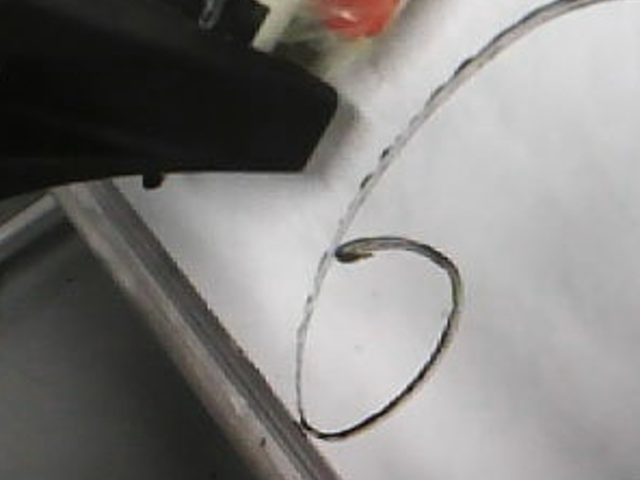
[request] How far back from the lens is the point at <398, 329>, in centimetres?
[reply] 23.3 centimetres
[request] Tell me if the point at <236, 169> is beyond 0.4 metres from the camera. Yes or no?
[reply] no
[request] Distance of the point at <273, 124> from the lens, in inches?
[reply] 8.5 inches
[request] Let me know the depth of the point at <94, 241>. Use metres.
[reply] 0.304 metres
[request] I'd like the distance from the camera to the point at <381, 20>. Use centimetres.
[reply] 21.5 centimetres
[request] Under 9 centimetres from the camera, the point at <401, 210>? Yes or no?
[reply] no
